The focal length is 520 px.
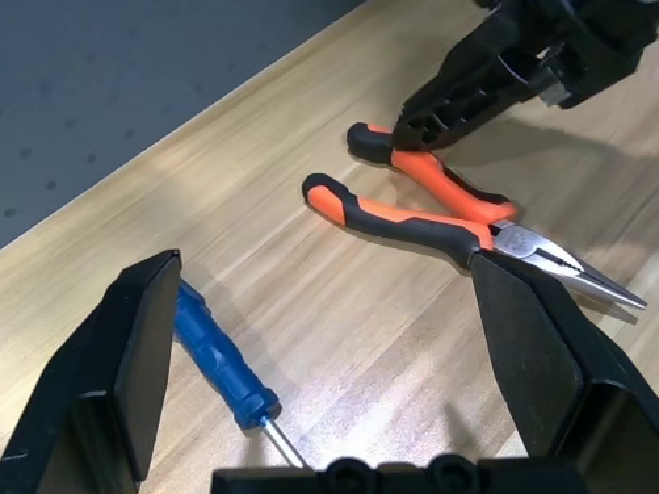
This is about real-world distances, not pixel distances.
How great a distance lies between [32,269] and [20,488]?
22.8 cm

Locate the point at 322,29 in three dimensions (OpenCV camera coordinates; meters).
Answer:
(-0.005, -0.149, 0.355)

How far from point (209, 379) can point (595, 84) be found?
199 millimetres

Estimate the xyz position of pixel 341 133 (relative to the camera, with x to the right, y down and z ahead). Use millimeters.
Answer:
(7, -65, 296)

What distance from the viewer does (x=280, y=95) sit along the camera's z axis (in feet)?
1.044

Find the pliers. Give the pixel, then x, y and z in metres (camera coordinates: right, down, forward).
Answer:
(521, 243), at (0.087, -0.001, 0.238)

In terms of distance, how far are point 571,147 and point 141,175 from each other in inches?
9.67

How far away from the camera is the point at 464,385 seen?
0.207 meters

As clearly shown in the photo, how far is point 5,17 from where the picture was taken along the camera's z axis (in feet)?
0.684

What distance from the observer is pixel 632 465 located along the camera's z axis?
0.259 feet

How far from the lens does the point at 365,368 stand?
21.5cm

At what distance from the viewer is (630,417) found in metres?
0.080

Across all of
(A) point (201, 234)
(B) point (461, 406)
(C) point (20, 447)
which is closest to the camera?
(C) point (20, 447)

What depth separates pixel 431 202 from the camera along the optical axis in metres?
0.268

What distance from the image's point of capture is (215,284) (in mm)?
245

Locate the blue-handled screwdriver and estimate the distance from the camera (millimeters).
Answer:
[222, 360], 213 millimeters

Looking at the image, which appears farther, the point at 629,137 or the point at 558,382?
the point at 629,137

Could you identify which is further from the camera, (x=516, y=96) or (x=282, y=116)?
(x=282, y=116)

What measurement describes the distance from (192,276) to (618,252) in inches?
8.21
